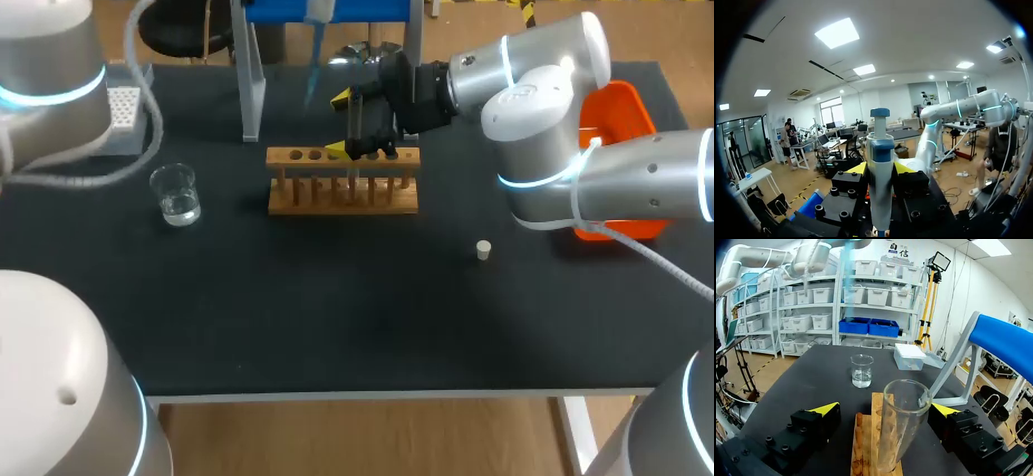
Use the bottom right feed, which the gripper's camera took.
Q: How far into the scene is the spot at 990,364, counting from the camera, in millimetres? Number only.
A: 2002
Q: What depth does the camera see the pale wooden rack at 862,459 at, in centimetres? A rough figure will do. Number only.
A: 16
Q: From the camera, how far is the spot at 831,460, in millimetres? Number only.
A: 157
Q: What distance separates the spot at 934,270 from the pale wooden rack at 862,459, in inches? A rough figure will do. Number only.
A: 73
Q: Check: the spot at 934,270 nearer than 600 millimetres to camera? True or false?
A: False
